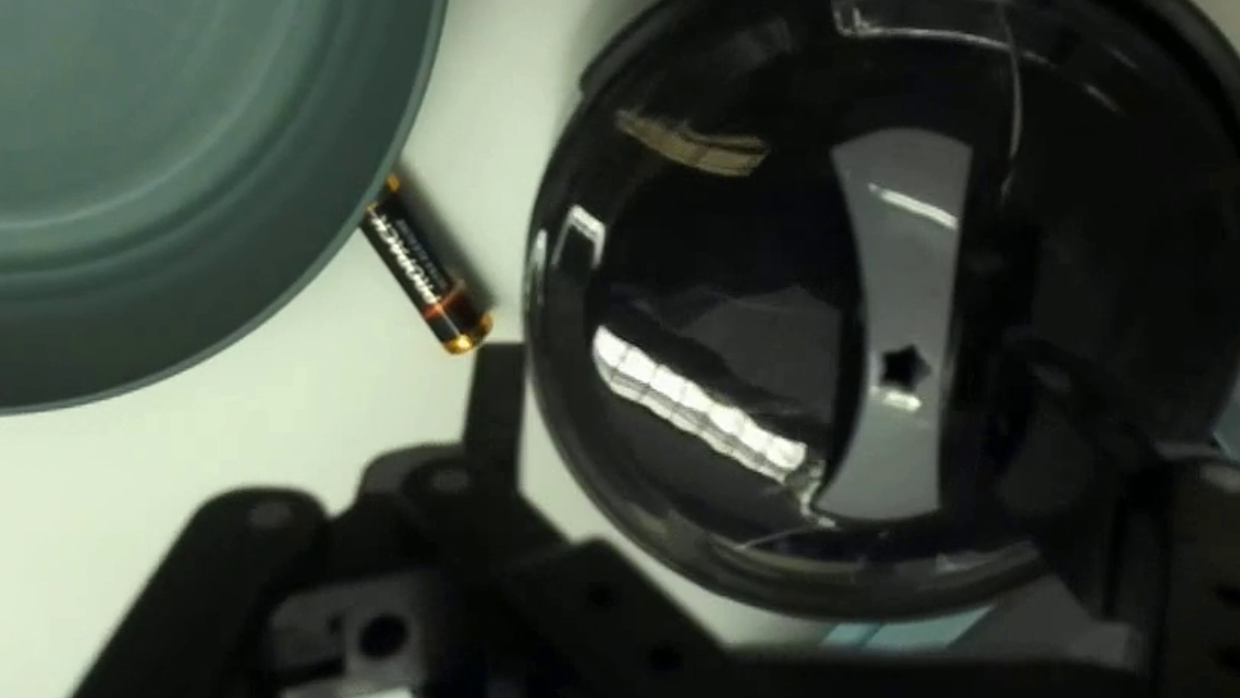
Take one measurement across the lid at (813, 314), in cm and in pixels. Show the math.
Physical size ≈ 11.0 cm
Edge pixels: (592, 494), (1169, 27)
Size in the image = √((1169 - 592)² + (494 - 27)²) = 742 px
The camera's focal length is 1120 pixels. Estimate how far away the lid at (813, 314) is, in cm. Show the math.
Depth = focal length · physical size / size in the image = 1120 · 11.0 / 742 = 16.6 cm
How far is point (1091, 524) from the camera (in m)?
0.13
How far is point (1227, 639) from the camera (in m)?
0.09
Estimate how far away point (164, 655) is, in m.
0.09
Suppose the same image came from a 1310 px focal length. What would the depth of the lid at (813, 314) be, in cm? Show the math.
Depth = focal length · physical size / size in the image = 1310 · 11.0 / 742 = 19.4 cm
